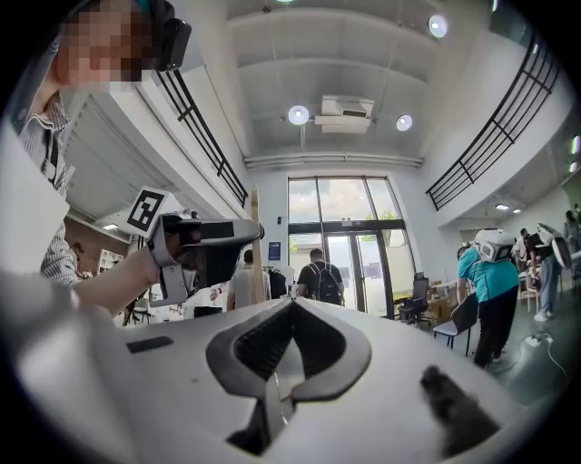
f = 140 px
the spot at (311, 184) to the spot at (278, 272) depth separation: 1.42m
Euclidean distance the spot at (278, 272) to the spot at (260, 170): 3.43m
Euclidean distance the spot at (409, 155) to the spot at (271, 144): 5.37m
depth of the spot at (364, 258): 3.39m
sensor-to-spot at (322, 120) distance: 3.22m
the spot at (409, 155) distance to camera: 3.99m
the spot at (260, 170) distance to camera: 4.42m
